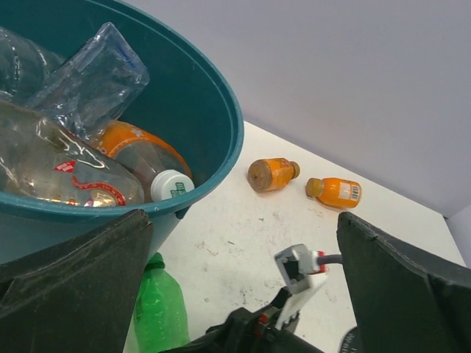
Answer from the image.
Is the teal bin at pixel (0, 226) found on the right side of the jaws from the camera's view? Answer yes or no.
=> no
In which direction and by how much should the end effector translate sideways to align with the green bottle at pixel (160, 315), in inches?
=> left: 3.9 in
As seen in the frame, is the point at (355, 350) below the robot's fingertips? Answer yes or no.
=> yes
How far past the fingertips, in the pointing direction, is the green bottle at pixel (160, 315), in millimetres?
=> 25 mm
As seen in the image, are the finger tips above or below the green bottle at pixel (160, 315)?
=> above
